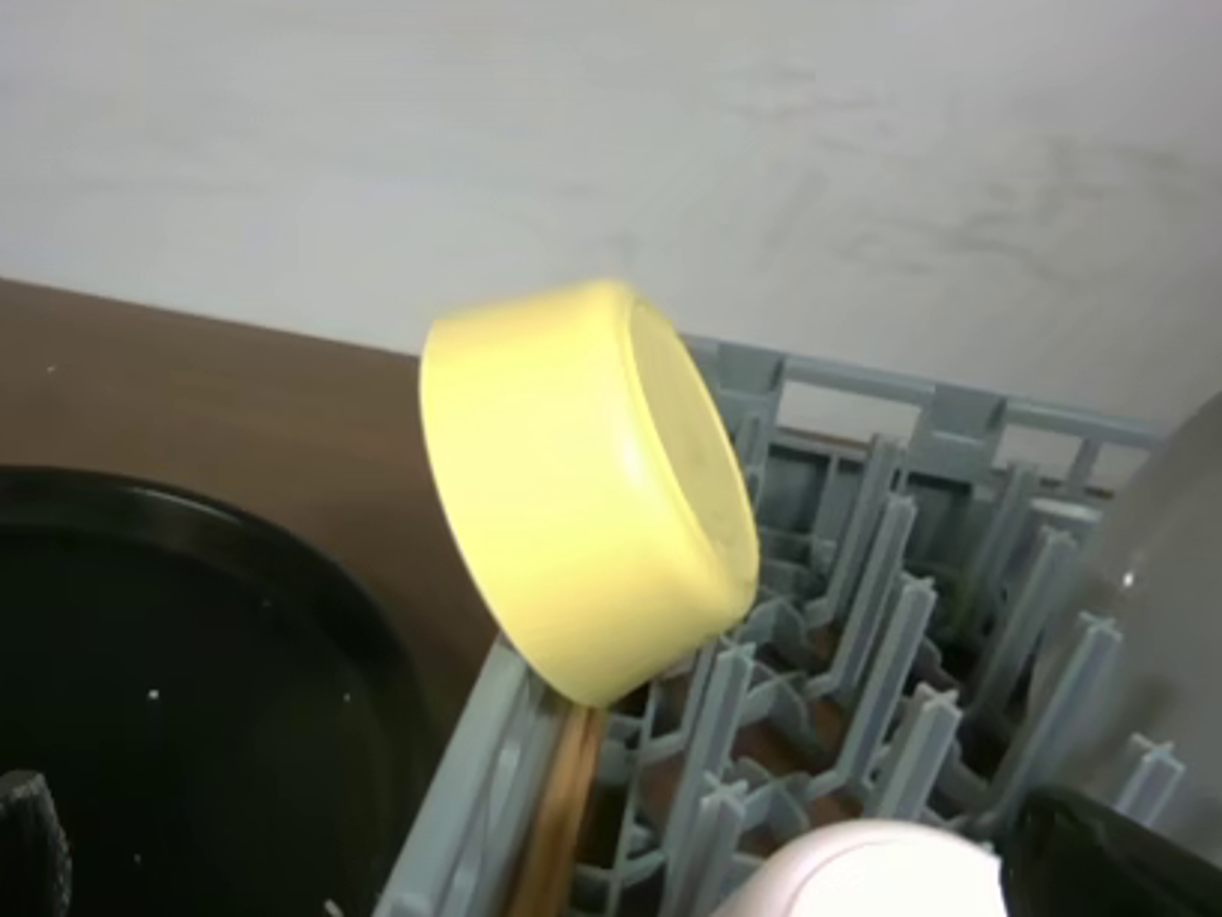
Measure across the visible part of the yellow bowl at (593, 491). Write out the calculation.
Physical size ≈ 9.2 cm
Edges: (518, 299), (660, 667)
Apparent size = sqrt((660 - 518)^2 + (667 - 299)^2) = 394 px
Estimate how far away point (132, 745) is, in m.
0.32
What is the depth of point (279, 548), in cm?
40.0
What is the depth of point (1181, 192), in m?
0.52
